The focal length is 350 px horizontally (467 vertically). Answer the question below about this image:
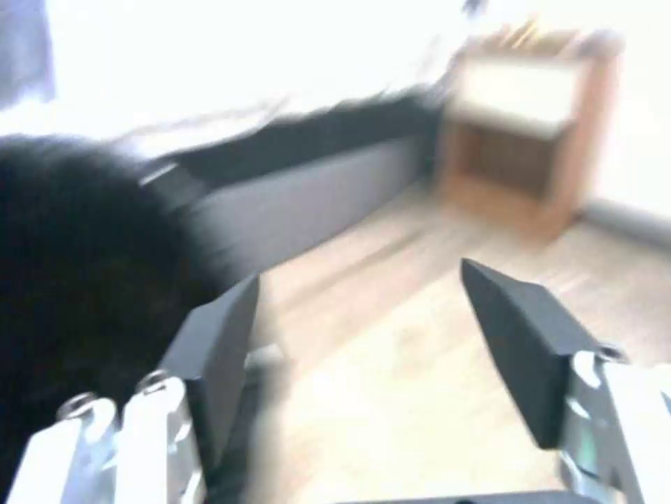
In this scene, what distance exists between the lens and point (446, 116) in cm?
119.0

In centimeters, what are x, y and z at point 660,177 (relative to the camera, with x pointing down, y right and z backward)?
(-16.7, 101.3, -106.6)

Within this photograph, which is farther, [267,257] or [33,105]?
[267,257]

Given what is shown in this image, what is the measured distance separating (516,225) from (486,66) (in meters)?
0.428

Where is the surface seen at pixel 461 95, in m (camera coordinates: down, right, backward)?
(-0.381, 0.417, -1.138)

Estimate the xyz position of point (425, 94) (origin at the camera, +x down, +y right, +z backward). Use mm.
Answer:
(-402, 312, -1197)

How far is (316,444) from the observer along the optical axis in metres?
0.569

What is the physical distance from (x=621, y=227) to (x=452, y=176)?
0.570 metres

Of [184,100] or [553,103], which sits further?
[553,103]

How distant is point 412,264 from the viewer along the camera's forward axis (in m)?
1.071

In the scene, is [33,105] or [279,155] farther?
[279,155]

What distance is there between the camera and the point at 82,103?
1.821 feet

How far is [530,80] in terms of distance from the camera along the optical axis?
3.223ft

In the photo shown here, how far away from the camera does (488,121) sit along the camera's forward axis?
1092 millimetres

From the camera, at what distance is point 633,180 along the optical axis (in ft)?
3.648

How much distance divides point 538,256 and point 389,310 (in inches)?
23.45

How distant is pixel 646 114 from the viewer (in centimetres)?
106.2

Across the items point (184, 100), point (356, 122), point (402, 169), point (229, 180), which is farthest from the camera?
point (402, 169)

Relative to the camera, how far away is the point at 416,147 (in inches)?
54.71

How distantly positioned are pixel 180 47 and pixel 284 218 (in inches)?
16.41

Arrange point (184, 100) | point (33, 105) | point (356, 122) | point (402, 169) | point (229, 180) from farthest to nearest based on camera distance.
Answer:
point (402, 169) → point (356, 122) → point (229, 180) → point (184, 100) → point (33, 105)

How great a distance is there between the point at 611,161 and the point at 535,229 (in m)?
0.301

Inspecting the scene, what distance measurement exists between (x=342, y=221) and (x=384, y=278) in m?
0.239
